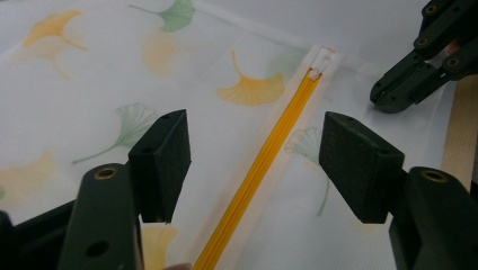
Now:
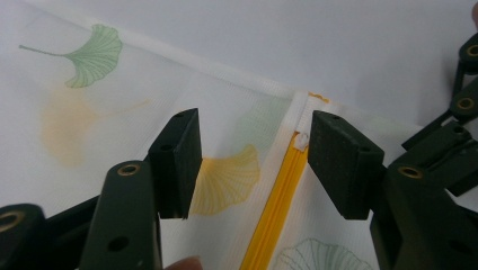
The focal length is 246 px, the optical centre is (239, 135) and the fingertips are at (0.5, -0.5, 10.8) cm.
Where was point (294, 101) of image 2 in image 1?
[310, 51]
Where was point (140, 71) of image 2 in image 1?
[206, 26]
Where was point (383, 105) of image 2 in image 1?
[375, 58]
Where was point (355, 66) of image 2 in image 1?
[359, 33]
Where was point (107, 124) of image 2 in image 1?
[185, 54]
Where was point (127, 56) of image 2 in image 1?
[198, 17]
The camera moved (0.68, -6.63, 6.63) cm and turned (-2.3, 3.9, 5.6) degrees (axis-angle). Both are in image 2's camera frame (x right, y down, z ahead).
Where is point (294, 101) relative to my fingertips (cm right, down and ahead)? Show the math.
In image 1: (310, 51)
Lens distortion: small
Without the rotation = (310, 51) rotated by (2.3, -3.9, -5.6) degrees = (284, 36)
Disparity in y = 36 - 101 = -65 px
Pixels from centre = 36 - 135 = -99 px
Depth = (focal length * move down - pixels from centre * move ahead) / disparity = (246 * (-6.63) - (-99) * 6.63) / (-65) = (-1630.98 - (-656.37)) / (-65) = -974.61 / (-65) = 15.0 cm
Right of the camera = (x - centre x) * depth / focal length = (294 - 239) * 15.0 / 246 = 3.4 cm
Down from the camera = (y - centre y) * depth / focal length = (101 - 135) * 15.0 / 246 = -2.1 cm
Offset = (right, down, depth) - fingertips = (3.4, -2.1, 15.0) - (0.5, -0.5, 10.8) = (2.9, -1.6, 4.2) cm
Between the fingers? no
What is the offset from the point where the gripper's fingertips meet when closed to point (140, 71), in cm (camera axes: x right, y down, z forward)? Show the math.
In image 1: (206, 26)
Lens distortion: small
Without the rotation = (206, 26) rotated by (2.3, -3.9, -5.6) degrees = (177, 17)
Disparity in y = 17 - 71 = -54 px
Pixels from centre = 17 - 135 = -118 px
Depth = (focal length * move down - pixels from centre * move ahead) / disparity = (246 * (-6.63) - (-118) * 6.63) / (-54) = (-1630.98 - (-782.34)) / (-54) = -848.64 / (-54) = 15.7 cm
Right of the camera = (x - centre x) * depth / focal length = (140 - 239) * 15.7 / 246 = -6.3 cm
Down from the camera = (y - centre y) * depth / focal length = (71 - 135) * 15.7 / 246 = -4.1 cm
Offset = (right, down, depth) - fingertips = (-6.3, -4.1, 15.7) - (0.5, -0.5, 10.8) = (-6.8, -3.6, 4.9) cm
Between the fingers? no
